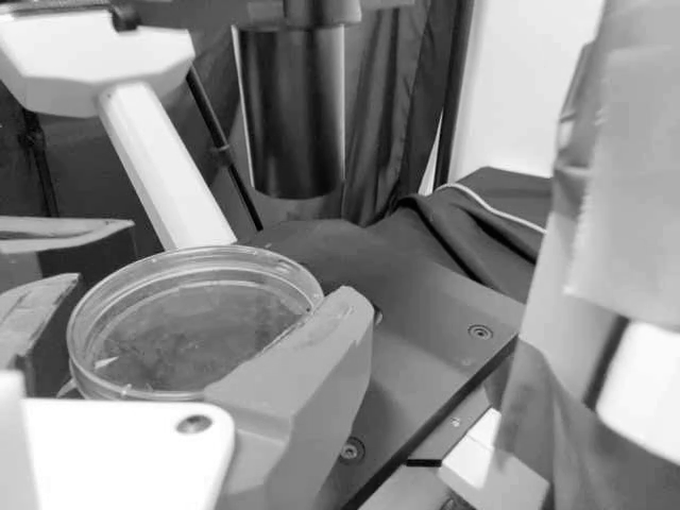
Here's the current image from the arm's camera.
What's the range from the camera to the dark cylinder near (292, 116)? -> 19.1 centimeters
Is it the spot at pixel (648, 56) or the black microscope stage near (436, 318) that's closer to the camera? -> the spot at pixel (648, 56)
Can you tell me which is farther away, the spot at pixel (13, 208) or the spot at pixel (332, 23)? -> the spot at pixel (13, 208)
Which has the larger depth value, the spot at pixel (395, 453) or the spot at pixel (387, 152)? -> the spot at pixel (387, 152)
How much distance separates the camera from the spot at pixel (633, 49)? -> 8.7 centimeters
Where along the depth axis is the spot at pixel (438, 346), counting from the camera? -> 23.8 centimeters
